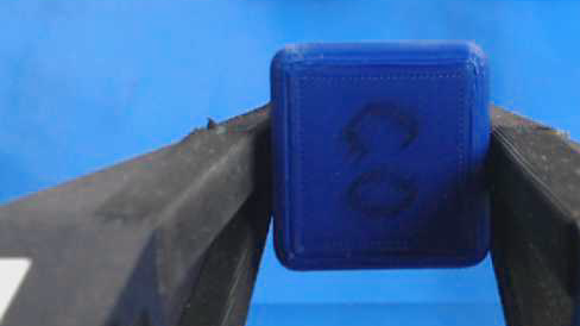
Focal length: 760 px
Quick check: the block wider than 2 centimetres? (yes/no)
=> yes
